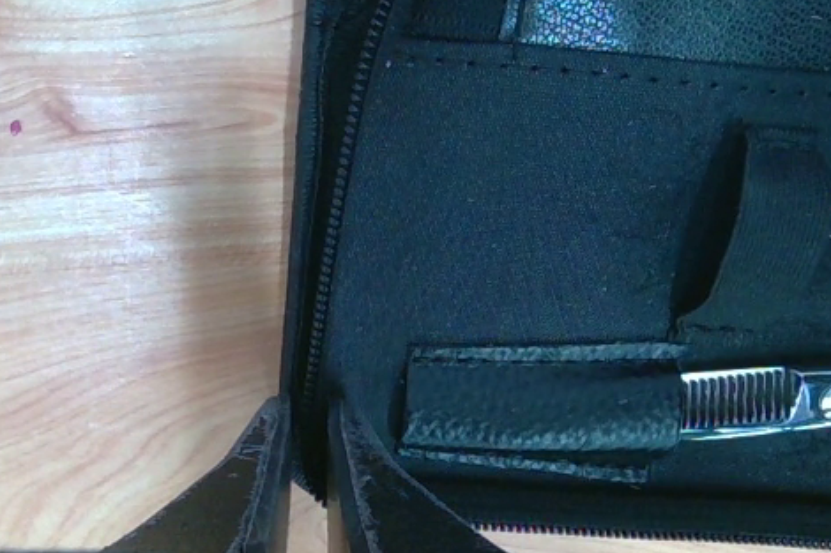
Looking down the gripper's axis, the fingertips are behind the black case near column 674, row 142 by 3.4 cm.
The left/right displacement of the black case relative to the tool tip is 6.7 cm to the right.
